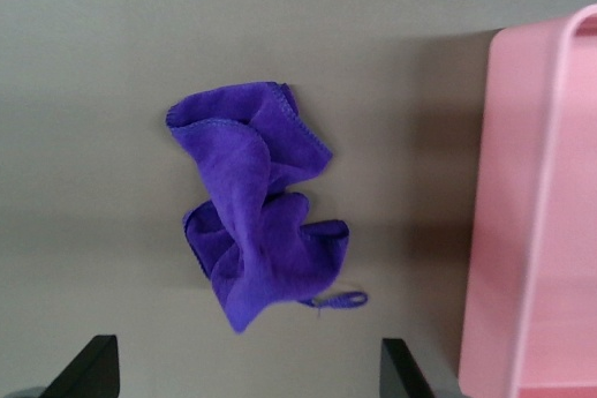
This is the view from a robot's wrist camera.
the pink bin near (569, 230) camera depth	34 centimeters
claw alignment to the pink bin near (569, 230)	23 centimeters to the right, 0 centimeters up
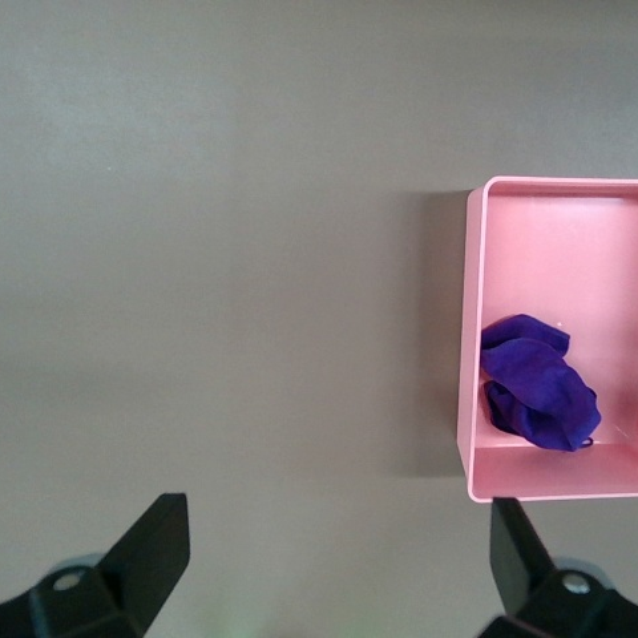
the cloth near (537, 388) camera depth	55 centimeters
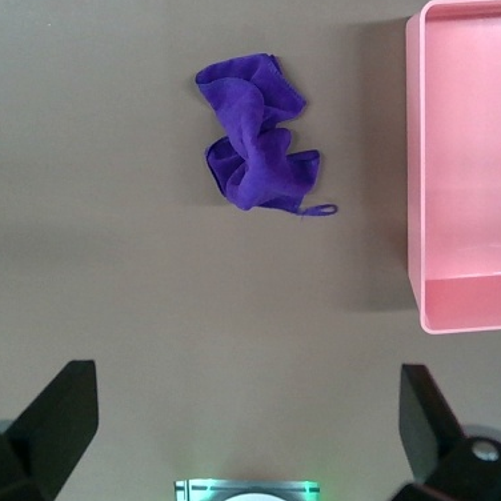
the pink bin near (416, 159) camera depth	50 centimeters
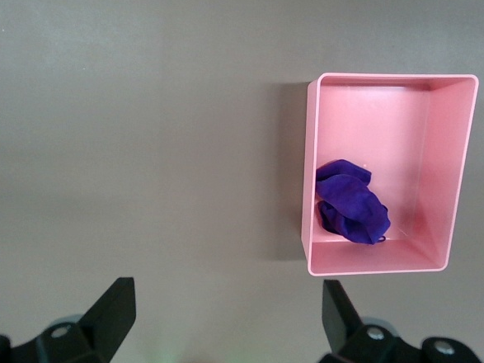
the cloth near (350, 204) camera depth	55 centimeters
